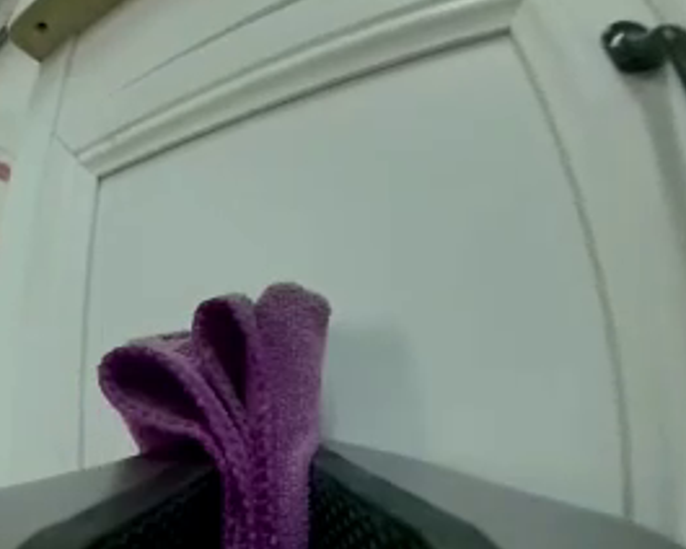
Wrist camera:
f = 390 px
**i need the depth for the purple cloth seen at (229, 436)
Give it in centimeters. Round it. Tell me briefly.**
Estimated at 9 cm.

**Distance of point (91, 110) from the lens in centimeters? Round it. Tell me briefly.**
18 cm.

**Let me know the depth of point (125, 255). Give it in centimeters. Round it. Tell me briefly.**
The camera is 15 cm from point (125, 255).

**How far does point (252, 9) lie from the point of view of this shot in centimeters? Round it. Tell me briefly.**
Somewhere near 15 cm.

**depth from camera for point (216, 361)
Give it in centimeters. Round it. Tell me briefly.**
Roughly 9 cm from the viewpoint.

